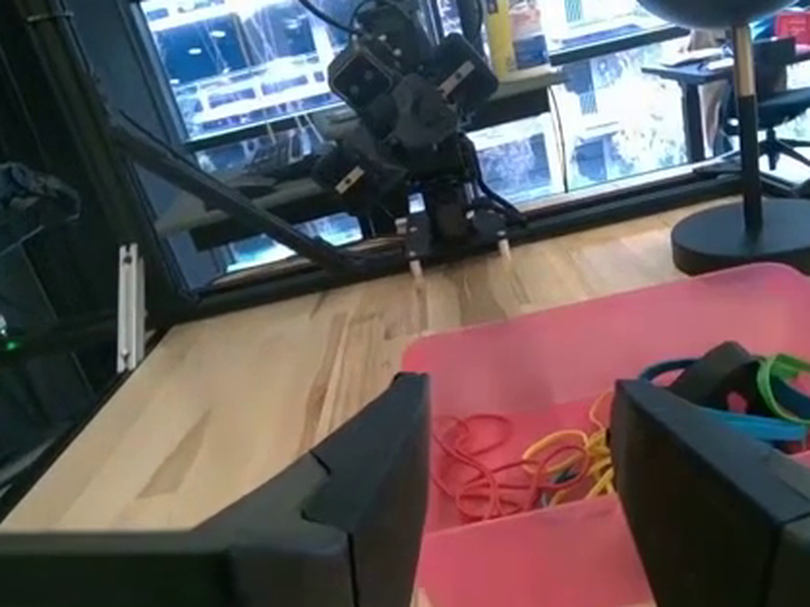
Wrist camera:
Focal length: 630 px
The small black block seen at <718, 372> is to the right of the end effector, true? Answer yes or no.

yes

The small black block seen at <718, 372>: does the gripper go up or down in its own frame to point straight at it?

down

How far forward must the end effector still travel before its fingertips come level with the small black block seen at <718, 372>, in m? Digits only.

0.22

